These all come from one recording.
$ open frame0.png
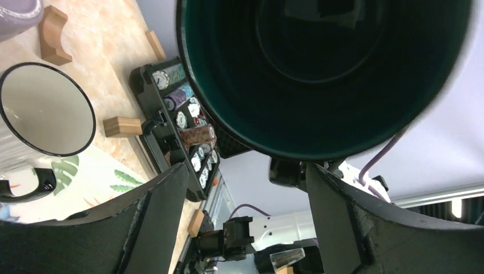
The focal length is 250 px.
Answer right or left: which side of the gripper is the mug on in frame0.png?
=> left
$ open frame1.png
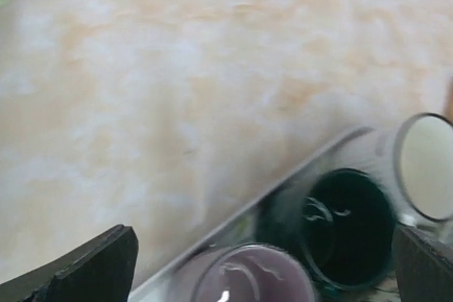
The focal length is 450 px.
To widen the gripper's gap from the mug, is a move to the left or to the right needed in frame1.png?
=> left
